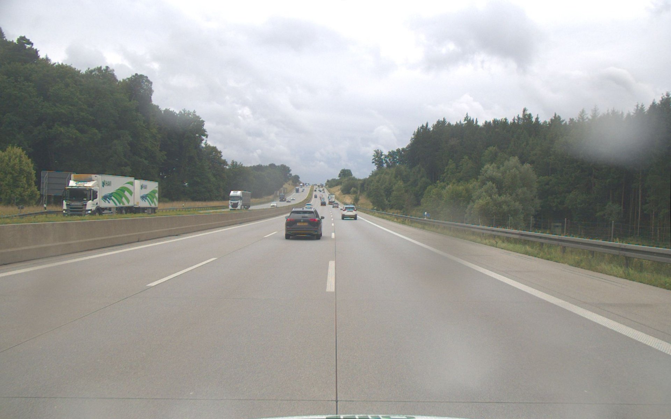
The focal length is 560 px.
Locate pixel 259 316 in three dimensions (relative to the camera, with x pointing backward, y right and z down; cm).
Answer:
(-797, -116, 149)

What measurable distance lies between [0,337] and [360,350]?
13.8 feet

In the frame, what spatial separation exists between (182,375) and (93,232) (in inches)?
648

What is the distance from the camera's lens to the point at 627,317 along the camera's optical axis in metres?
8.25

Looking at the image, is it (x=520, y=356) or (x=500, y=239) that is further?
(x=500, y=239)

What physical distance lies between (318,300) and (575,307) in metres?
4.14

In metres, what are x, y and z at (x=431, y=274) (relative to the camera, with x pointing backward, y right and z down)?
(-13.38, 2.14, 1.55)

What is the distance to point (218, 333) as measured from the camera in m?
6.80

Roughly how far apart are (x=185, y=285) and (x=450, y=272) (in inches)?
254

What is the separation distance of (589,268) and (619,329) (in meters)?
8.21

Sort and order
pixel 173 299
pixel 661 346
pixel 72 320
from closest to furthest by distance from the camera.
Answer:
pixel 661 346 → pixel 72 320 → pixel 173 299

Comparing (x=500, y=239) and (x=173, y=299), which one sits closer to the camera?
(x=173, y=299)

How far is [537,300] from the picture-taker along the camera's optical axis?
9.56 m

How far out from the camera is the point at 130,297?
31.1 feet

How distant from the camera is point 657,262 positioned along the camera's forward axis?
13.4 metres

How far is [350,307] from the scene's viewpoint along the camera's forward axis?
8795 mm

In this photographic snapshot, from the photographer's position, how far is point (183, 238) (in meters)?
26.7

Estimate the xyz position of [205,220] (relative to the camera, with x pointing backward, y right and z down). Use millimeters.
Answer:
(-37255, -8950, 936)

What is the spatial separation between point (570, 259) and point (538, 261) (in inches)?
35.6

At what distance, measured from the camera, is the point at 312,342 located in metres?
6.45

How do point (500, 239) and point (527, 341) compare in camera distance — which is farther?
point (500, 239)

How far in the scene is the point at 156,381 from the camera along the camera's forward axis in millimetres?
4943

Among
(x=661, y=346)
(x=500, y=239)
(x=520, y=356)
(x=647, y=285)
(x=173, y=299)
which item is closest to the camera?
(x=520, y=356)
